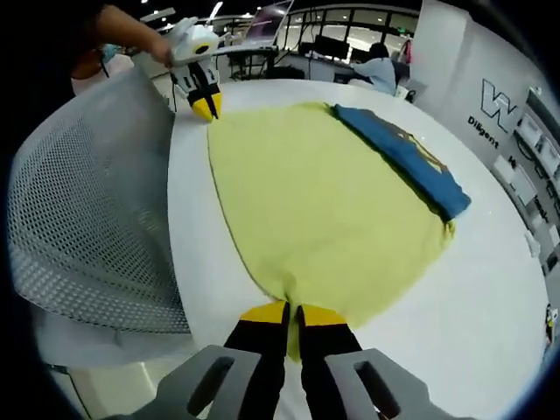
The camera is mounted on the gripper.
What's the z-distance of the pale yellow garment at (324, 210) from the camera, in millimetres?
177 mm.
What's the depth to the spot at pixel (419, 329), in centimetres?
11.2 cm.
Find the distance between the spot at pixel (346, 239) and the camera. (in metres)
0.160 m.
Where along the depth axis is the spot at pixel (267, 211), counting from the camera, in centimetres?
16.8 cm.
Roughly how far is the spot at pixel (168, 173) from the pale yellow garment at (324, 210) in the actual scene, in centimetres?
18.9 cm.
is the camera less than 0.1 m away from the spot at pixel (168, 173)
No.
